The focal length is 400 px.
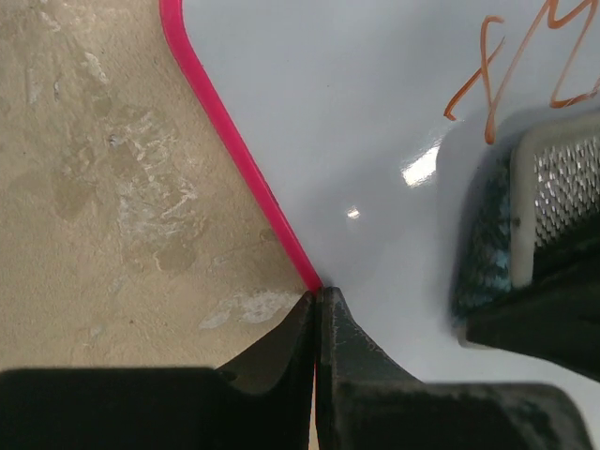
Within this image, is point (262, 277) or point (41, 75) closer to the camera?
point (41, 75)

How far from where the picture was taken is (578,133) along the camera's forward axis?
120 mm

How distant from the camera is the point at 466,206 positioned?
5.39 inches

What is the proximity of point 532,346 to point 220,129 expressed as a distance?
0.400ft

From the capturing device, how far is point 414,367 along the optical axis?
16.8 centimetres

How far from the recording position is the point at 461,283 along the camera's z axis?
5.72 inches

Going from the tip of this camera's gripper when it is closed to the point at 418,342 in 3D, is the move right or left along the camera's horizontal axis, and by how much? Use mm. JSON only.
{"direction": "right", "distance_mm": 40}

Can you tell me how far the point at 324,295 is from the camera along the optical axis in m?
0.139

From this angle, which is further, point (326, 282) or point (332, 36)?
point (326, 282)

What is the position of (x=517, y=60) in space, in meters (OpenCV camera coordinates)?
(0.067, -0.050, 0.116)

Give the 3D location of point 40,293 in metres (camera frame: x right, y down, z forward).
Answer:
(-0.088, 0.024, 0.147)

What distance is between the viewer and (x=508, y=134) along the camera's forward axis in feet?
0.414

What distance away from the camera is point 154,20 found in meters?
0.112

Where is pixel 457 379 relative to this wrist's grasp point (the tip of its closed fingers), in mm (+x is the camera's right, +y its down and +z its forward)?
(62, 44, 24)

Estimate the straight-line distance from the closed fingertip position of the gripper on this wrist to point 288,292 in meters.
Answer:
0.013

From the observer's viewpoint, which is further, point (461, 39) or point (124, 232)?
point (124, 232)

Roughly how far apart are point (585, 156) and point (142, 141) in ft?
0.451

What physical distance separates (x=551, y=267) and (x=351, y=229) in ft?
0.213

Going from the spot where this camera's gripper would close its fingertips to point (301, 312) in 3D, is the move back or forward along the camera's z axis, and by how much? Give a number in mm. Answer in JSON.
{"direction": "back", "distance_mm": 29}

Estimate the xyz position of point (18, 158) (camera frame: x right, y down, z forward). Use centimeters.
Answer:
(-8.2, -1.9, 12.7)

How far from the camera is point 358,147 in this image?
12.7 centimetres

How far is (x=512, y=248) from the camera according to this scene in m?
0.122

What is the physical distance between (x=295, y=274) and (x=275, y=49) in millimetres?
75

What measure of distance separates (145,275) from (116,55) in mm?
70

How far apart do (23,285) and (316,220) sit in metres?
0.101
